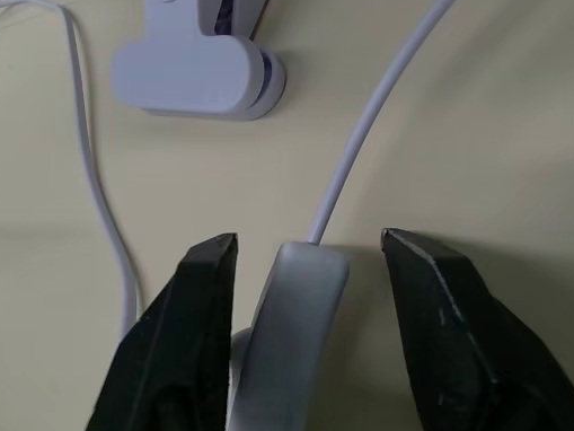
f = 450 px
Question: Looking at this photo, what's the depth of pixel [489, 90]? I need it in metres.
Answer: Depth: 0.109 m.

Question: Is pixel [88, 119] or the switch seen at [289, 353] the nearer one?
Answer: The nearer one is the switch seen at [289, 353].

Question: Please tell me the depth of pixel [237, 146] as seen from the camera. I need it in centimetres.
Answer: It's 14.9 cm away.

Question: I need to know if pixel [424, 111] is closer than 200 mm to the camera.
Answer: yes

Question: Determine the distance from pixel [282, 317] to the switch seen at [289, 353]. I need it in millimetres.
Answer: Looks like 7 mm.

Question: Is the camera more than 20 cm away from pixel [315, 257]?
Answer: no

